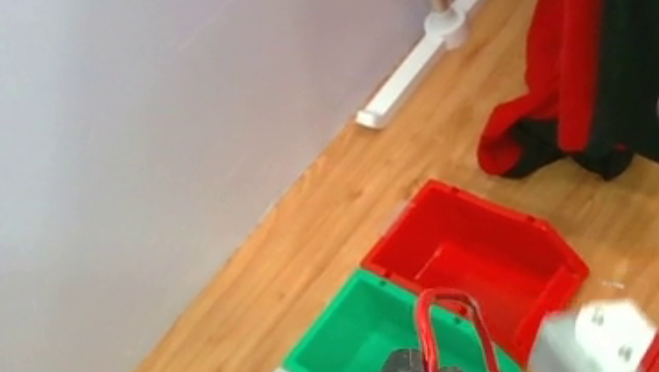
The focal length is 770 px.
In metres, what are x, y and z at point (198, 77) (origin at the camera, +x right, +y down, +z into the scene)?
(-0.128, -0.107, 0.817)

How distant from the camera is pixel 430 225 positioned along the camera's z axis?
0.793 meters

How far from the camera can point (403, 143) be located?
0.939m

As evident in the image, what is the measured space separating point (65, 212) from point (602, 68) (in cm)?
50.0

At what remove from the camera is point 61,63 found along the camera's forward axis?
71.2cm

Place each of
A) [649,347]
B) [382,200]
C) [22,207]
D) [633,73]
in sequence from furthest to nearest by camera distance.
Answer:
[382,200] → [22,207] → [633,73] → [649,347]

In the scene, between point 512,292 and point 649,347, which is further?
point 512,292

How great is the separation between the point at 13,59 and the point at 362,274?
34.6 cm

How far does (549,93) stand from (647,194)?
0.482 feet

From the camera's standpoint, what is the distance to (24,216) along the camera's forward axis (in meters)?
0.726

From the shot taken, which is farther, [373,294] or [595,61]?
[373,294]

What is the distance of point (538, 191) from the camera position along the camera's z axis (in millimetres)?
819

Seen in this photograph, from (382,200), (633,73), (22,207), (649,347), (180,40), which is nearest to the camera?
(649,347)

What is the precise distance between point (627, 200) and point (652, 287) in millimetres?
110

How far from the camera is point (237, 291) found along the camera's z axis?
2.909 ft

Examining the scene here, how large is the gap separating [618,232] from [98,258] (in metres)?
0.521

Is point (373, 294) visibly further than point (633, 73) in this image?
Yes

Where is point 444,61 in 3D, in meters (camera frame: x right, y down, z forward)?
(0.151, -0.159, 1.007)

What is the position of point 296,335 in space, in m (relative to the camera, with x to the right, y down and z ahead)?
(-0.034, 0.159, 0.816)

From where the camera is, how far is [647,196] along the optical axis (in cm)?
76.4

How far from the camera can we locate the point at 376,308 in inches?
29.78

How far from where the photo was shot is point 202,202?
2.854 ft

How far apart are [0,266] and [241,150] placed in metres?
0.278
